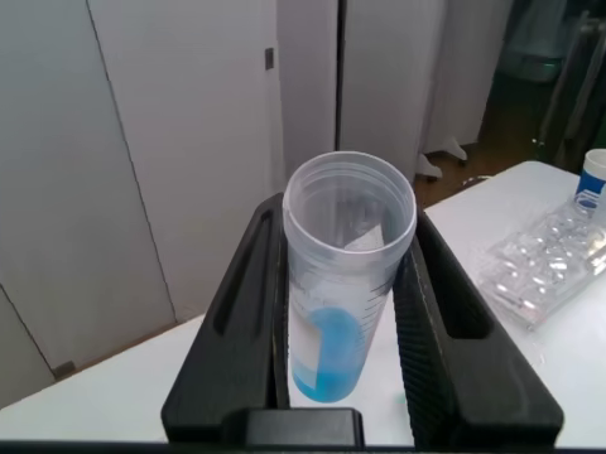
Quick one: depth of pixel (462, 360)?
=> roughly 74 mm
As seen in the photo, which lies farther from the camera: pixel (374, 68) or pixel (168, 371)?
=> pixel (374, 68)
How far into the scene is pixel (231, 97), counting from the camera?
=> roughly 941 mm
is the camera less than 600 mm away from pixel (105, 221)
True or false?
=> false
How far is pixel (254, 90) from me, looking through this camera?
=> roughly 919 mm
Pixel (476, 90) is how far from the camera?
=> roughly 2233 mm
